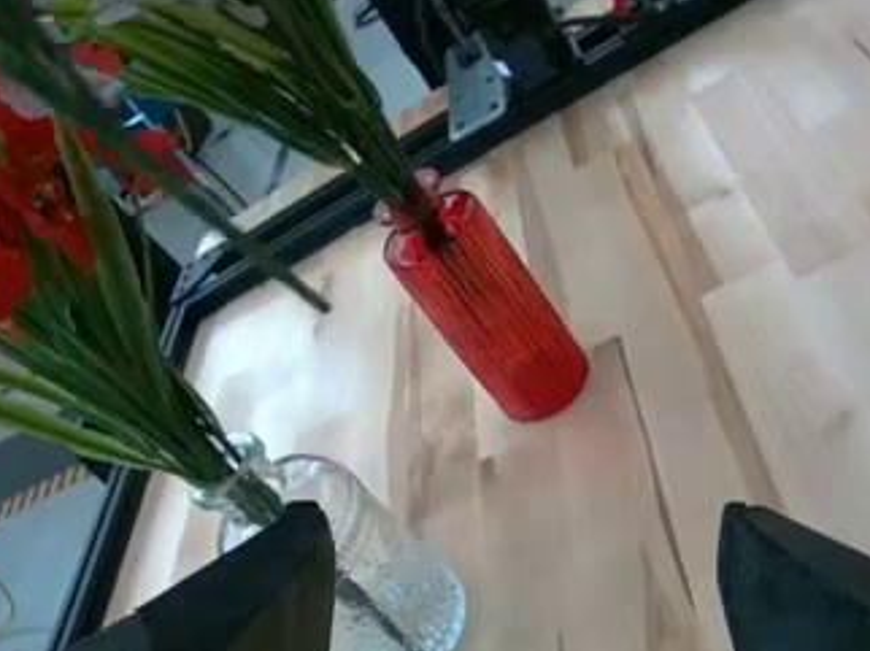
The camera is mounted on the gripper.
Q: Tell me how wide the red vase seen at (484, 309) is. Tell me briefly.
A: Somewhere near 50 mm.
